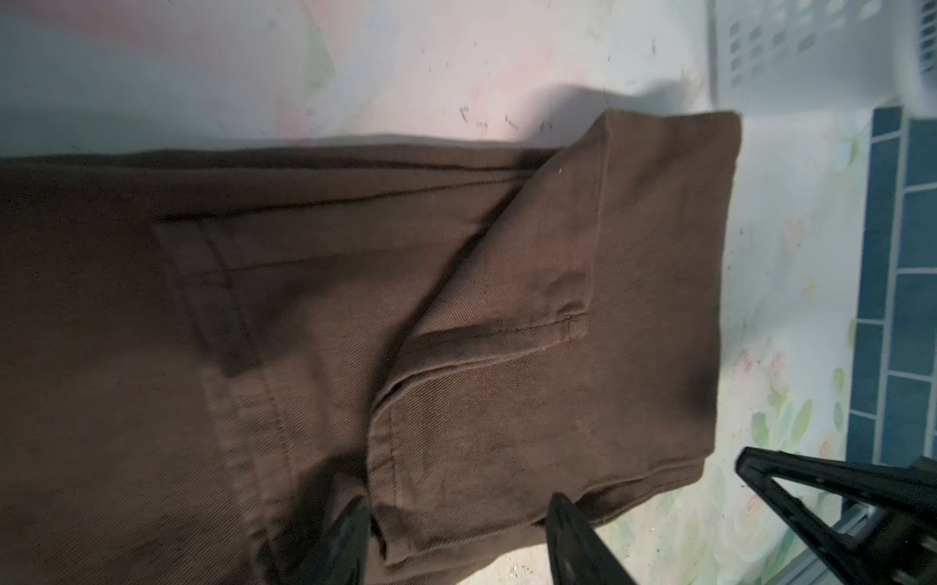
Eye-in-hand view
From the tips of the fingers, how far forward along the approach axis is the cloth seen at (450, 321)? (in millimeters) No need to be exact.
83 mm
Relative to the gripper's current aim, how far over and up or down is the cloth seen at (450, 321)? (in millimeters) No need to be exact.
1 mm left / 12 mm up
